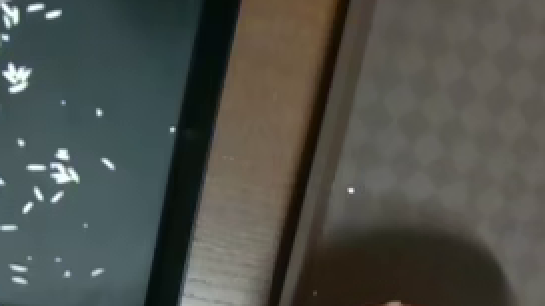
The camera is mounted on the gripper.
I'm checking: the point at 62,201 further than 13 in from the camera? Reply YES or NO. NO
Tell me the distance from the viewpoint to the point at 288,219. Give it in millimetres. 276 mm
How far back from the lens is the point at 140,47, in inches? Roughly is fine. 10 in
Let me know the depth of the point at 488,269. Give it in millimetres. 296 mm
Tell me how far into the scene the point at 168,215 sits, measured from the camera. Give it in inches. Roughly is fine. 10 in
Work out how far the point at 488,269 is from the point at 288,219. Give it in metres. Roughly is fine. 0.10 m
